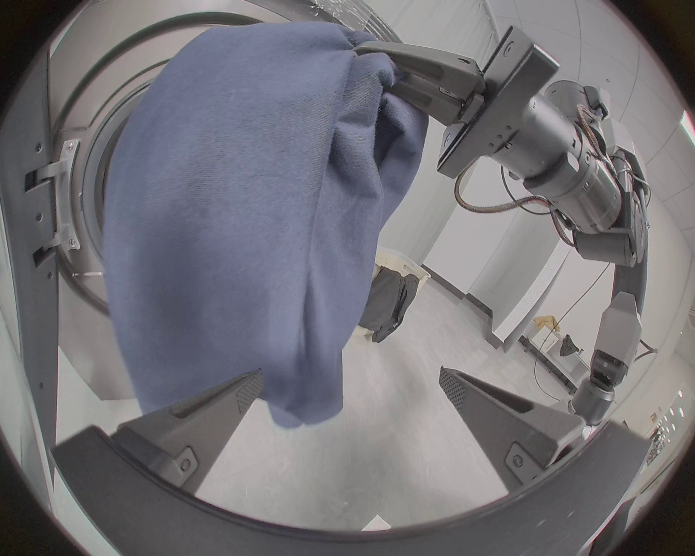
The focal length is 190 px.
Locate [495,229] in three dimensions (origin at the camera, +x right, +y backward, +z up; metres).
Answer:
(1.756, -1.847, 0.567)

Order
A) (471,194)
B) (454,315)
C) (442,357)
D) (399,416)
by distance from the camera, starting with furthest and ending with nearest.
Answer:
1. (471,194)
2. (454,315)
3. (442,357)
4. (399,416)

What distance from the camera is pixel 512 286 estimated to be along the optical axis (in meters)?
1.57

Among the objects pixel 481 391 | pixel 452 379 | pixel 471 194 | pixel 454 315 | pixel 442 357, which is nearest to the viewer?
pixel 481 391

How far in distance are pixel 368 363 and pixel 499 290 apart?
2.25 meters

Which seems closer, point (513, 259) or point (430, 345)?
point (430, 345)

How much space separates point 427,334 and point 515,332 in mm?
980

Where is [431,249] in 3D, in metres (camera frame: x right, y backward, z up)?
(1.121, -2.371, 0.366)

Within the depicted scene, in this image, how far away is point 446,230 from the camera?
2206 mm

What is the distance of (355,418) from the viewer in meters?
0.49

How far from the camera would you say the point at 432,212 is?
1.80m

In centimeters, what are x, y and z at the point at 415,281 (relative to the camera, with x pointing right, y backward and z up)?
(28.7, -76.6, -2.0)

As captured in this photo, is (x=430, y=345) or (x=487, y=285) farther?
(x=487, y=285)

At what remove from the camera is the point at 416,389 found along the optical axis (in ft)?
2.22

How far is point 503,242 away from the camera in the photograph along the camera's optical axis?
6.177 feet

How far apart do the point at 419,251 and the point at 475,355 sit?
140.0 centimetres

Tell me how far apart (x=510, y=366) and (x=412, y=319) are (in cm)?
105.3

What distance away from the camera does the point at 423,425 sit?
20.92 inches

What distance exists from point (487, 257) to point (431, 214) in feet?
3.09

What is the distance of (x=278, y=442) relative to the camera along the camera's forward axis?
34.8 cm

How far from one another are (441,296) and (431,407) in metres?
1.46

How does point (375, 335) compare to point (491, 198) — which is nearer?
point (375, 335)

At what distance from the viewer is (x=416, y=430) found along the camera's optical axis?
50.6 cm
